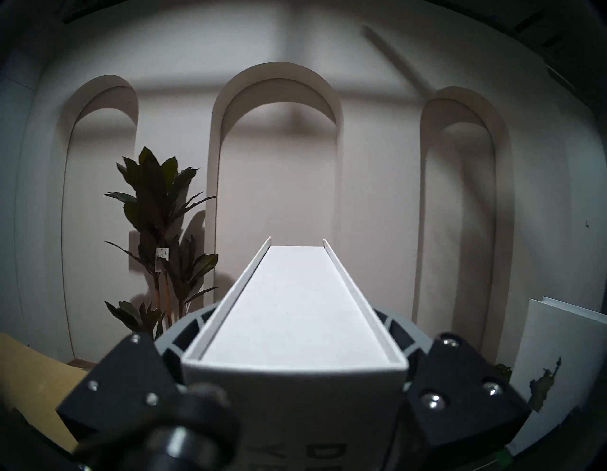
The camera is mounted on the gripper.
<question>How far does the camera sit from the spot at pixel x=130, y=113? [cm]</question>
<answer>146.4 cm.</answer>
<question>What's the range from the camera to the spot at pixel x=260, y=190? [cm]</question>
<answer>152.6 cm.</answer>
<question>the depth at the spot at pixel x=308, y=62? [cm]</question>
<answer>132.5 cm.</answer>
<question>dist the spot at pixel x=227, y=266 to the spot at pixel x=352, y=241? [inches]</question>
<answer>32.9 in.</answer>
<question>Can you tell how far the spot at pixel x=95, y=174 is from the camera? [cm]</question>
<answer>146.6 cm.</answer>
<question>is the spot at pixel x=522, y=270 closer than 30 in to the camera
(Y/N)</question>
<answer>N.</answer>
